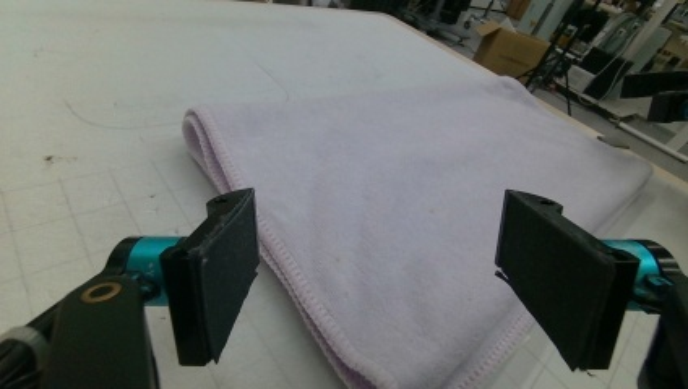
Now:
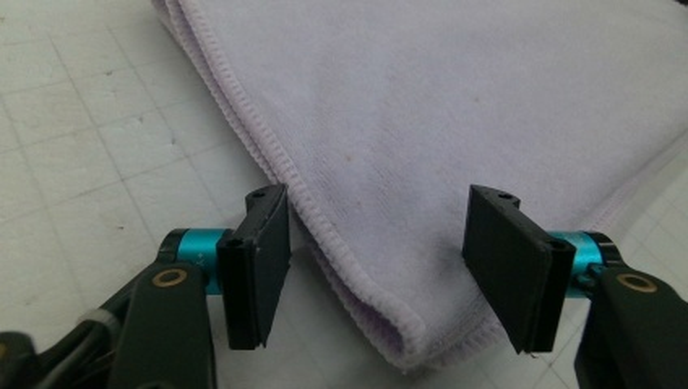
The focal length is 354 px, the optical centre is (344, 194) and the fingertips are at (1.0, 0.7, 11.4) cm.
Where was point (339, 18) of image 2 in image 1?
[326, 153]
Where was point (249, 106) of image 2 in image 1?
[262, 221]
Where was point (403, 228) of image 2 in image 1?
[381, 311]
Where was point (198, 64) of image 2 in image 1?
[220, 184]
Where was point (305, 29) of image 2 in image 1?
[302, 160]
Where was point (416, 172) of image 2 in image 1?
[388, 269]
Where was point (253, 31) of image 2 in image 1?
[263, 162]
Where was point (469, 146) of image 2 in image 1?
[430, 247]
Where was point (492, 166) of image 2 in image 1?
[446, 262]
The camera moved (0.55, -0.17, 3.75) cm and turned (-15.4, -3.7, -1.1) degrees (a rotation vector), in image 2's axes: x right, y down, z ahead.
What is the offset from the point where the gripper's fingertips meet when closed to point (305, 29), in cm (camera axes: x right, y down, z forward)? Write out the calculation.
In image 1: (302, 160)
Lens distortion: small
With the camera's turn undone = (302, 160) rotated by (15.4, 3.7, 1.1) degrees = (325, 59)
Parallax in y = 59 − 29 = 30 px
Pixels from centre = 59 − 194 = -135 px
Depth = (focal length × move down − pixels from centre × move ahead) ÷ parallax = (354 × (-0.17) − (-135) × 3.75) ÷ 30 = (-60.18 − (-506.25)) ÷ 30 = 446.07 ÷ 30 = 14.9 cm
Right of the camera = (x − centre x) × depth ÷ focal length = (305 − 344) × 14.9 ÷ 354 = -1.6 cm
Down from the camera = (y − centre y) × depth ÷ focal length = (29 − 194) × 14.9 ÷ 354 = -6.9 cm
Offset = (right, down, depth) − fingertips = (-1.6, -6.9, 14.9) − (1.0, 0.7, 11.4) = (-2.6, -7.6, 3.5) cm
If I closed now, would that point be between the fingertips? no
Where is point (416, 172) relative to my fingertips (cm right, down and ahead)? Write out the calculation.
In image 1: (388, 269)
Lens distortion: small
With the camera's turn undone = (388, 269) rotated by (15.4, 3.7, 1.1) degrees = (410, 174)
Parallax in x = 410 − 416 = -6 px, too small to triangulate
Depth ≈ 12.1 cm
Right of the camera = (x − centre x) × depth ÷ focal length = (416 − 344) × 12.1 ÷ 354 = 2.5 cm
Down from the camera = (y − centre y) × depth ÷ focal length = (172 − 194) × 12.1 ÷ 354 = -0.8 cm
Offset = (right, down, depth) − fingertips = (2.5, -0.8, 12.1) − (1.0, 0.7, 11.4) = (1.5, -1.5, 0.7) cm
If I closed now, would that point be between the fingertips? maybe
